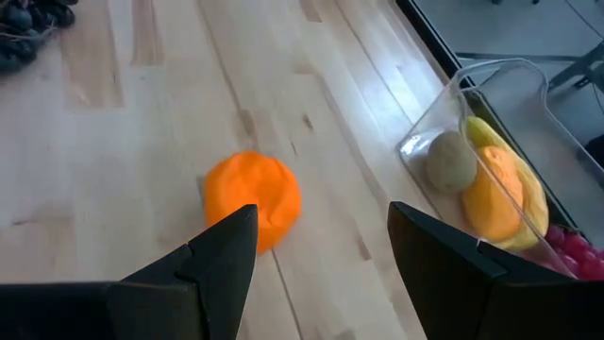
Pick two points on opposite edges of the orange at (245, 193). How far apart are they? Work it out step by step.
Real span ≈ 7.0 cm
Edge pixels: (207, 173), (295, 221)
Span in pixels = sqrt((295 - 207)^2 + (221 - 173)^2) = 100 px
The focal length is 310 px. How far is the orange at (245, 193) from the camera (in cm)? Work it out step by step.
Distance from the camera = focal length * real span / span in pixels = 310 * 7.0 / 100 = 21.7 cm
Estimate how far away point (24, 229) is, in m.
0.202
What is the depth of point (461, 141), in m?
0.325
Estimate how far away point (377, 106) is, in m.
0.387
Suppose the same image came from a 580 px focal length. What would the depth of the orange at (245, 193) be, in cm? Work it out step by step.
Distance from the camera = focal length * real span / span in pixels = 580 * 7.0 / 100 = 40.6 cm
